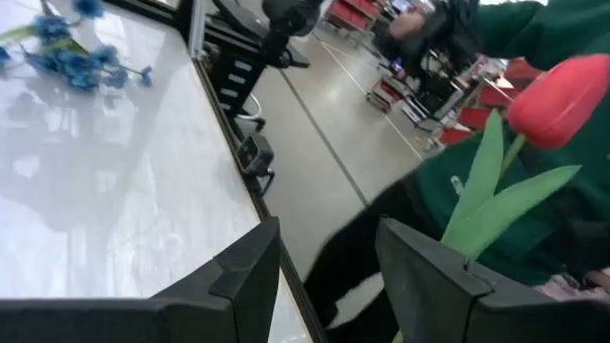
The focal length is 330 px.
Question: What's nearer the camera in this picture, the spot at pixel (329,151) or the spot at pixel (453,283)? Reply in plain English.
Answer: Going with the spot at pixel (453,283).

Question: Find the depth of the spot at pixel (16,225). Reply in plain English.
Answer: That's 26.9 cm.

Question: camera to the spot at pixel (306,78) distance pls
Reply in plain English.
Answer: Maybe 383.1 cm.

